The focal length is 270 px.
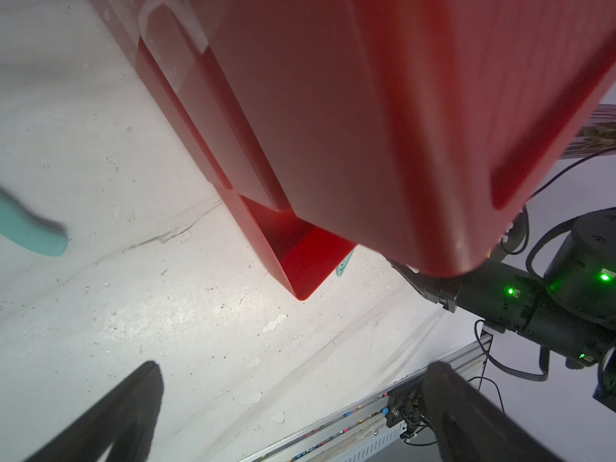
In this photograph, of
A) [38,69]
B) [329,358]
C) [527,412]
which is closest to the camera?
[38,69]

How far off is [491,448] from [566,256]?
226 mm

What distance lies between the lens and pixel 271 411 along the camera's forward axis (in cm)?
34.2

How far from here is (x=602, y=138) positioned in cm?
42.7

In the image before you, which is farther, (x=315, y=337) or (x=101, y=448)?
(x=315, y=337)

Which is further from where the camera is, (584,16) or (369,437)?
(369,437)

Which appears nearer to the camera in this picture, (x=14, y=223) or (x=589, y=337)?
(x=14, y=223)

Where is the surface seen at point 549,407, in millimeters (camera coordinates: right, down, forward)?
(557, 380, 647)

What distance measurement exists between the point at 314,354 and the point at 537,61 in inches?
14.19

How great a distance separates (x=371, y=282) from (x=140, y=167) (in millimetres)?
321

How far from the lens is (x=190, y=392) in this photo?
10.81 inches

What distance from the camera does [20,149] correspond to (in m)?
0.167

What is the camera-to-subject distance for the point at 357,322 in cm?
40.2

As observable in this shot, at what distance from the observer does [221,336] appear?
0.279 m

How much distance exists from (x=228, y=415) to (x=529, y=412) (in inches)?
29.87

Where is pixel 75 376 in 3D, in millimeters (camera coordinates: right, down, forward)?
(-190, 111, 213)

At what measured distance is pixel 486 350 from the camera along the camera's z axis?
725 millimetres

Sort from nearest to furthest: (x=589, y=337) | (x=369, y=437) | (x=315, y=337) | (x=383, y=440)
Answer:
1. (x=589, y=337)
2. (x=315, y=337)
3. (x=369, y=437)
4. (x=383, y=440)

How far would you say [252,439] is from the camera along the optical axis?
1.100 feet

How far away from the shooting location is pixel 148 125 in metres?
0.204

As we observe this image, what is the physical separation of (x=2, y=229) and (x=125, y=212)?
69 millimetres

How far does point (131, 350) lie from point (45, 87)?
0.654ft

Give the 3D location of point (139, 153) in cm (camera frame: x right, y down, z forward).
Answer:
(-13.3, -5.7, 20.5)
